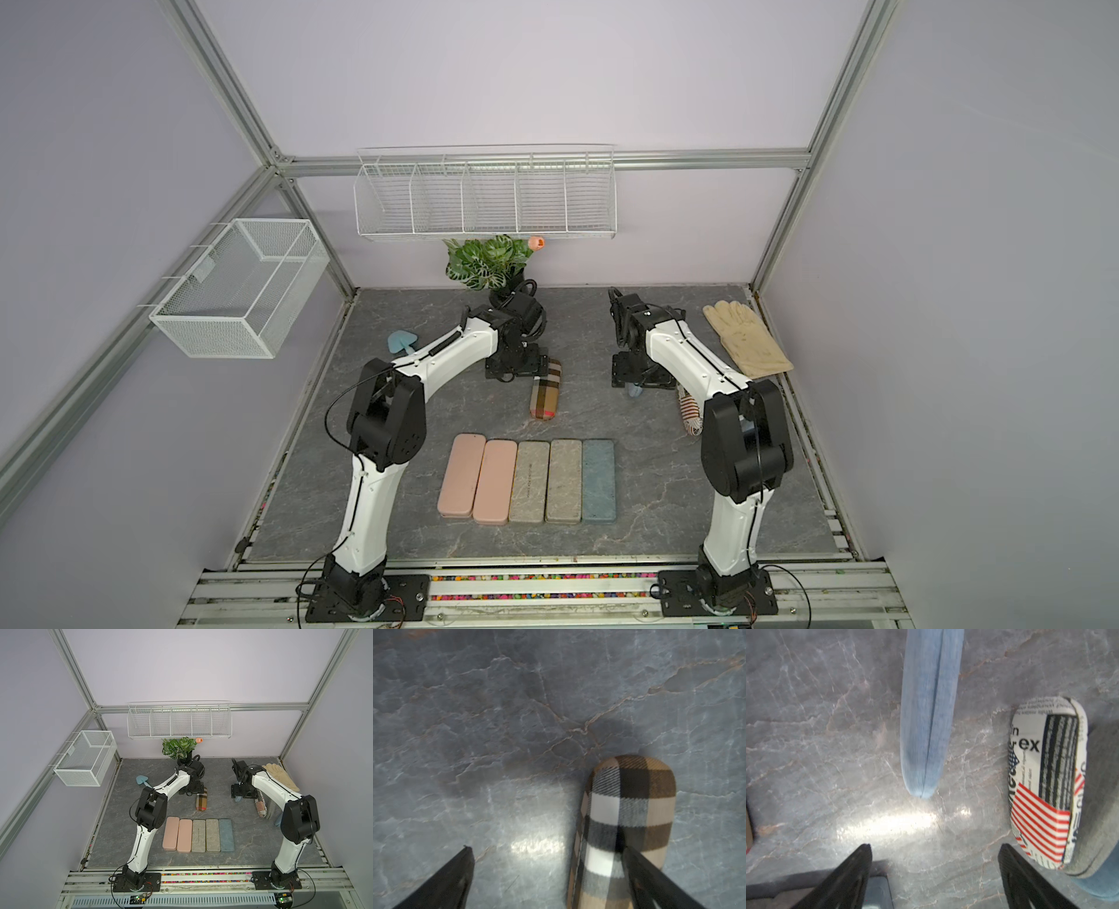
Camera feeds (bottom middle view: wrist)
**Tell me the along-axis distance from the gripper's tips to the plaid case near <631, 813>. Tell me briefly.**
Estimated 1.1 centimeters.

**In the gripper's frame, where vertically is the plaid case near <631, 813> compared with the gripper's line of pointing? Tell me briefly.**
About 2.1 centimeters up.

**how much do we shift the wrist sideways to center the fingers on the plaid case near <631, 813>
Tell me briefly.**
5.3 centimeters right.

